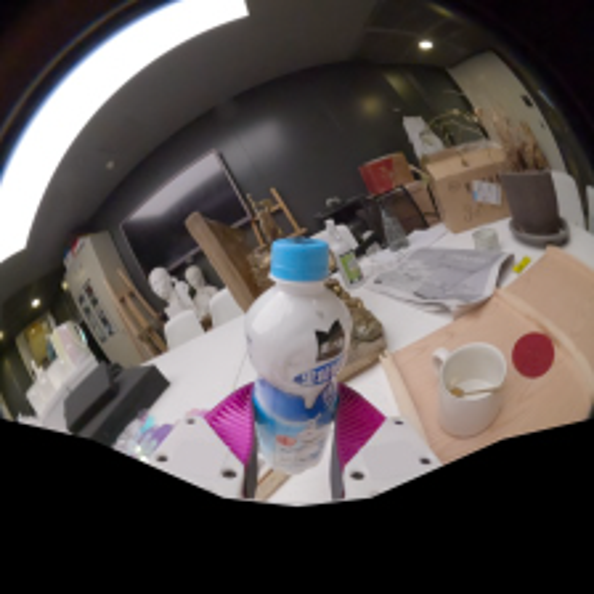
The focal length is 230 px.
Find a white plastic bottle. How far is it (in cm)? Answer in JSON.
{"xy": [298, 346], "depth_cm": 8.9}
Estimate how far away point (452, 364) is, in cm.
22.3
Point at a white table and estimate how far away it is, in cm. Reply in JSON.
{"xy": [369, 391], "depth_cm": 33.8}
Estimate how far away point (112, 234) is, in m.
2.27
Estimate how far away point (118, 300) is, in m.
2.07
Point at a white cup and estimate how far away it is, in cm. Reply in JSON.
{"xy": [470, 385], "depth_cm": 22.1}
